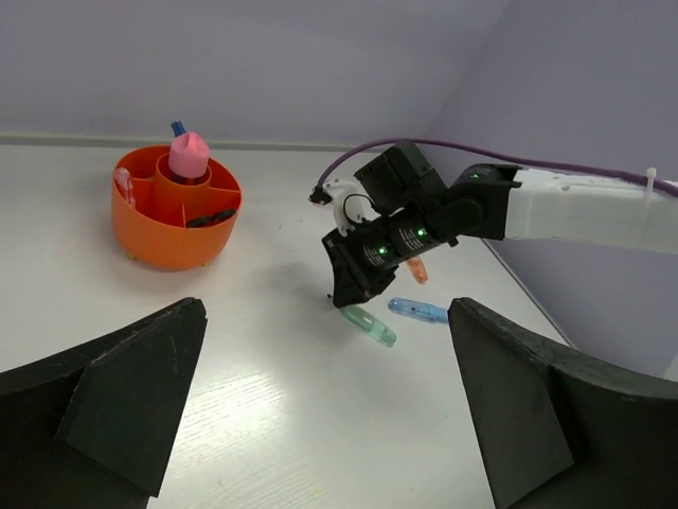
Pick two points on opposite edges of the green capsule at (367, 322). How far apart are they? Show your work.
Actual size ≈ 8.6 cm
Endpoints: (346, 307), (394, 342)
Size in pixels = √((394 - 346)² + (342 - 307)²) = 59 px
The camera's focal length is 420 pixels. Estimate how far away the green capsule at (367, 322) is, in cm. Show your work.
Distance from the camera = focal length · actual size / size in pixels = 420 · 8.6 / 59 = 61.2 cm
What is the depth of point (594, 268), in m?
0.78
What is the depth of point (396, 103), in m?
0.90
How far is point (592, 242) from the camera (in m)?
0.37
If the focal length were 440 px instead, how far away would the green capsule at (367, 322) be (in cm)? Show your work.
Distance from the camera = focal length · actual size / size in pixels = 440 · 8.6 / 59 = 64.1 cm
